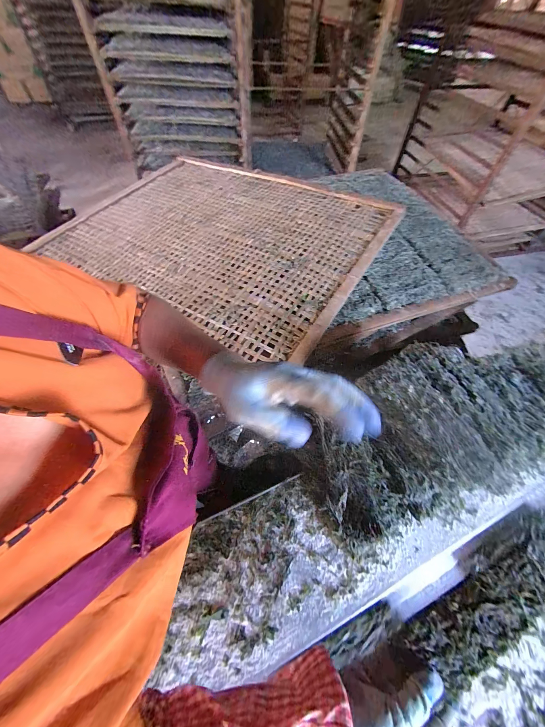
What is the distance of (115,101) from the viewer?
75.42 inches

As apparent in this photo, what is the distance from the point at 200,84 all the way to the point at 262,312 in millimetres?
2194

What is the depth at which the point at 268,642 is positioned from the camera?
1.260 feet

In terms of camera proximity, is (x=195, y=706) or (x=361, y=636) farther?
(x=361, y=636)

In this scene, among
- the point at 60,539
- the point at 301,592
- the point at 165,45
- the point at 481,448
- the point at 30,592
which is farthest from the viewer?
the point at 165,45

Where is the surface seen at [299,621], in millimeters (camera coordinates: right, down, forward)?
(42, 398, 400)

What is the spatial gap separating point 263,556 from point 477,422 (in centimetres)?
40.9

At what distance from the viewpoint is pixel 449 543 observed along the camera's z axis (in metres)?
0.462

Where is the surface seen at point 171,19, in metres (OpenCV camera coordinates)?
(-0.621, -2.106, 1.585)

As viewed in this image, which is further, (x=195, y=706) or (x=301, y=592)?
(x=301, y=592)

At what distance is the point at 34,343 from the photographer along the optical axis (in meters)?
0.202

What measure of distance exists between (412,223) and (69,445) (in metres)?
1.117

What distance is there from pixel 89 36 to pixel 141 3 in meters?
0.411

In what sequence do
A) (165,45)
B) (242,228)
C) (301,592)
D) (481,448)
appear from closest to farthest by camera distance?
(481,448) → (301,592) → (242,228) → (165,45)

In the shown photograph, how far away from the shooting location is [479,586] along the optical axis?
0.308 m

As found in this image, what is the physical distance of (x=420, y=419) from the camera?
408 millimetres

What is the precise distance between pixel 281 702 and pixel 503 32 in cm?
312.2

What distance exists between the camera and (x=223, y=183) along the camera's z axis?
988 mm

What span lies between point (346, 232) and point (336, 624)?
87.9 centimetres

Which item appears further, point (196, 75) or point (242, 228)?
point (196, 75)

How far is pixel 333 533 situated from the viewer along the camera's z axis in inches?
18.12

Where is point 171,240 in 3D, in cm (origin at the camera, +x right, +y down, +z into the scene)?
(-31.7, -38.6, 81.5)

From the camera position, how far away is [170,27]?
1.606 metres
